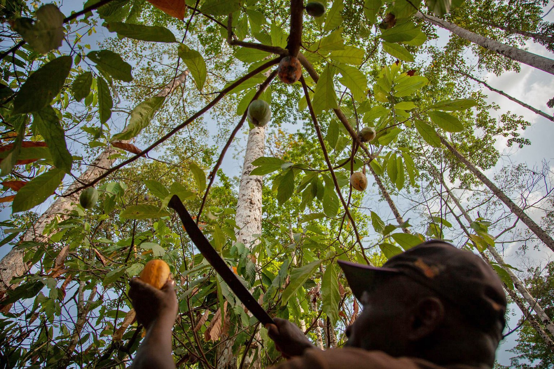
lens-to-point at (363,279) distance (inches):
23.2
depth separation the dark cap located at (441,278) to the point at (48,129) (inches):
5.0
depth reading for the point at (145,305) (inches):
22.5
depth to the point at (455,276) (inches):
20.2
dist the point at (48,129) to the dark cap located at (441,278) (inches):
28.2
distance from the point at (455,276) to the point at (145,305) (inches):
19.1
